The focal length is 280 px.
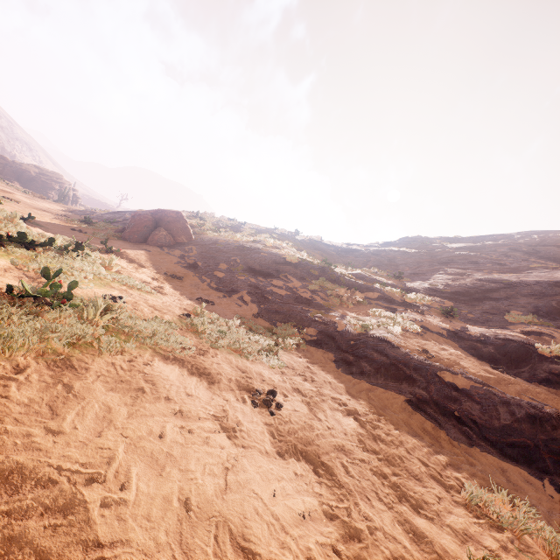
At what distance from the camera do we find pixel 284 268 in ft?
46.2

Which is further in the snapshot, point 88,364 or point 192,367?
point 192,367

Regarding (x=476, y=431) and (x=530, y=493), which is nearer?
(x=530, y=493)

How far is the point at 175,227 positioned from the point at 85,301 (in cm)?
1314

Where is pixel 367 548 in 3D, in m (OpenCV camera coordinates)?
(0.64, 1.96, 2.05)

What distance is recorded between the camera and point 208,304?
29.1ft

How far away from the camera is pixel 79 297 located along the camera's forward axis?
443cm

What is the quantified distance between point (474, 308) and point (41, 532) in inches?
576

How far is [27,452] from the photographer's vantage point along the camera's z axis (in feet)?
5.46

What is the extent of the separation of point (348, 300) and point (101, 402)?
984 centimetres

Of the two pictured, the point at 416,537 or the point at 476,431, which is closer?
the point at 416,537

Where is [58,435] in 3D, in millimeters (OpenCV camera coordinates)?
(-1478, 1035, 1865)

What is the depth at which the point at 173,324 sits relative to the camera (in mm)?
5316

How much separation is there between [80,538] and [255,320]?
7324 mm

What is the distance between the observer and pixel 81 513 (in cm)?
143

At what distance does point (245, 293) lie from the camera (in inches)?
425

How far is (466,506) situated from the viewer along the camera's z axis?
10.8 ft

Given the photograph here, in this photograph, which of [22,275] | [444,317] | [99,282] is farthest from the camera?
[444,317]

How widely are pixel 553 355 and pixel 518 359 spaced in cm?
83

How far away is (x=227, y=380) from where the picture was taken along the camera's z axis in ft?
13.2

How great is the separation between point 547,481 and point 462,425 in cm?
122

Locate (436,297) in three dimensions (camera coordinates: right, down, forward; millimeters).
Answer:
(7483, 859, 13414)

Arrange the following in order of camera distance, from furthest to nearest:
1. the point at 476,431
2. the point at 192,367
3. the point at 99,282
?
1. the point at 99,282
2. the point at 476,431
3. the point at 192,367
